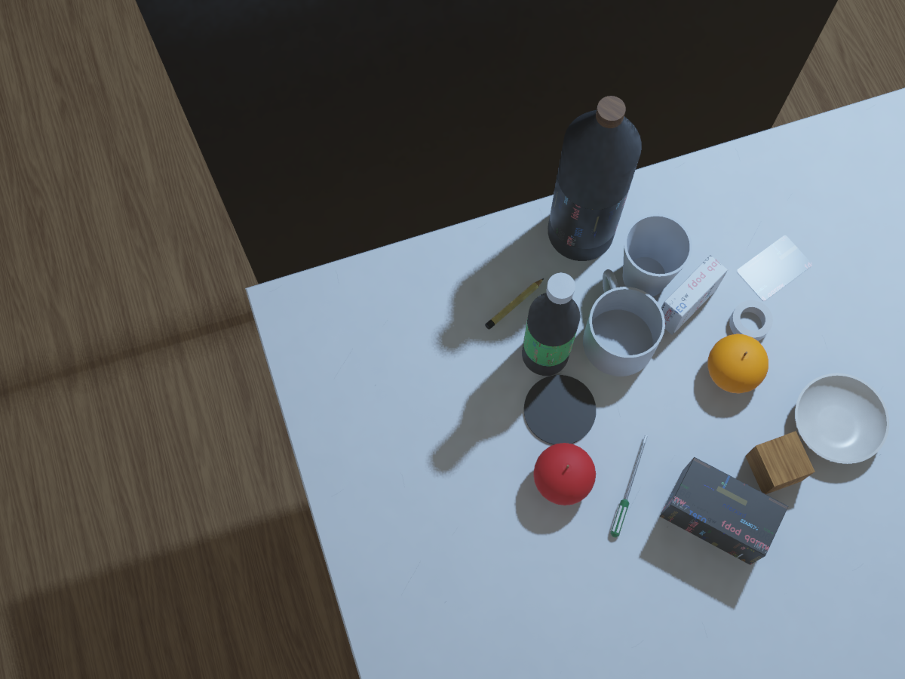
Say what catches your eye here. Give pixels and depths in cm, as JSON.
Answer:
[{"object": "screwdriver", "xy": [624, 502], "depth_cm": 138.1}, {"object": "cup", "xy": [654, 253], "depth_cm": 148.0}]

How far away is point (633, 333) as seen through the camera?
146.0cm

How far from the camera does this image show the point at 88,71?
2450mm

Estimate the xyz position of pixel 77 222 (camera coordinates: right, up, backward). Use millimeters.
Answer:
(-765, 239, -2334)

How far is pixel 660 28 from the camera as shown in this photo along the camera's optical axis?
1.732 meters

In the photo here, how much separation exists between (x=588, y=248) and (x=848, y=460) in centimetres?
41.0

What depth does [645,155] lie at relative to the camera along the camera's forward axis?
2.145 meters

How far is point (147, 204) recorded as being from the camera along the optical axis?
7.699 ft

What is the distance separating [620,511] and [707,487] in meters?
0.113

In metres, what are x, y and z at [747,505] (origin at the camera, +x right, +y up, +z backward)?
(0.340, -0.191, -1.317)

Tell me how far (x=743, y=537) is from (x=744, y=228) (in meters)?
0.429

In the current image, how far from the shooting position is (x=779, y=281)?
148.6cm

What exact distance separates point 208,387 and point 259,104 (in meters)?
0.796

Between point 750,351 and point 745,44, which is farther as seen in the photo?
point 745,44

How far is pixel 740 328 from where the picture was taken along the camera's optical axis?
4.743 feet

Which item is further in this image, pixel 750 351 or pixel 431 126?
pixel 431 126

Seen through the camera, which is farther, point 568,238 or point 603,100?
point 568,238

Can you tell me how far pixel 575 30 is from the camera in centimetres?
166.0
